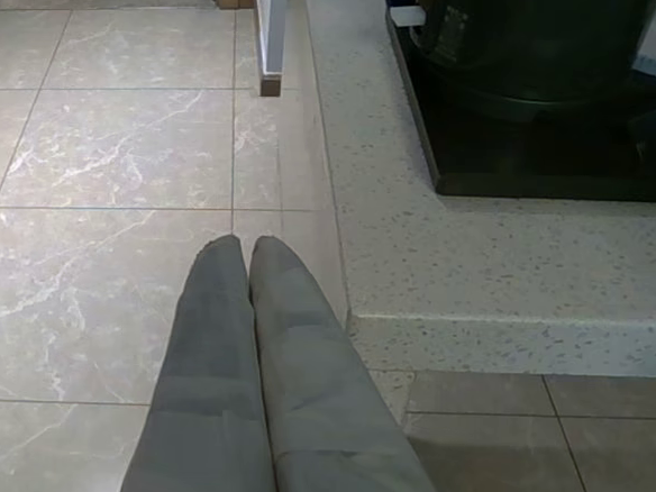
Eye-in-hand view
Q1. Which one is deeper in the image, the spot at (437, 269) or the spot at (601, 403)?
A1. The spot at (601, 403)

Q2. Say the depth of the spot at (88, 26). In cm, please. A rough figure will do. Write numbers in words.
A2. Two hundred ten centimetres

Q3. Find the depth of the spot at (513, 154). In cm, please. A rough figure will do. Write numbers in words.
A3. Forty-six centimetres

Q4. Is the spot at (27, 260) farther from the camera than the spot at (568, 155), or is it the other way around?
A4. The spot at (27, 260)

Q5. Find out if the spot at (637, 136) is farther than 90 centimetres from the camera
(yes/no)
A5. No

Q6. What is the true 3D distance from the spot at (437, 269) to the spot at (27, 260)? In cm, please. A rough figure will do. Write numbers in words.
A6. One hundred nineteen centimetres

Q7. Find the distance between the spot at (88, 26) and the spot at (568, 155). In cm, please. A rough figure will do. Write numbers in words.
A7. One hundred ninety-three centimetres

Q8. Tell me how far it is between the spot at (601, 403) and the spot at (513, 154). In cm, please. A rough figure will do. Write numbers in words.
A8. Ninety centimetres

